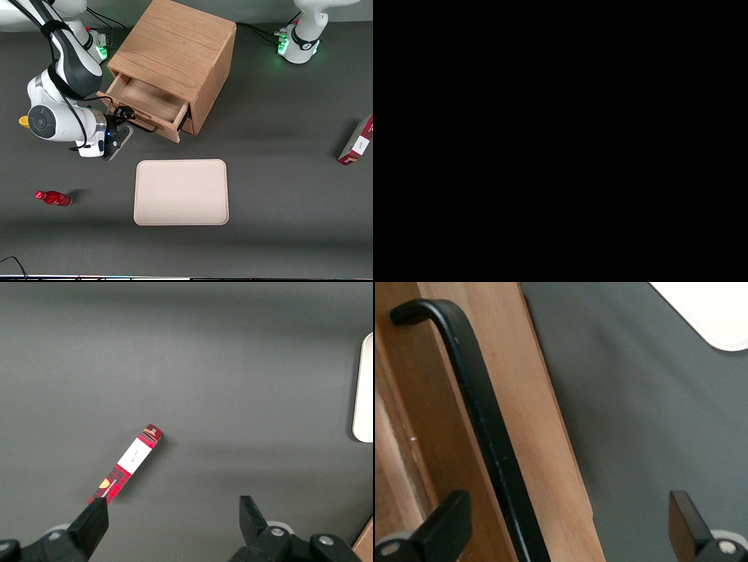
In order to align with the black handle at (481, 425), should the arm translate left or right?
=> left
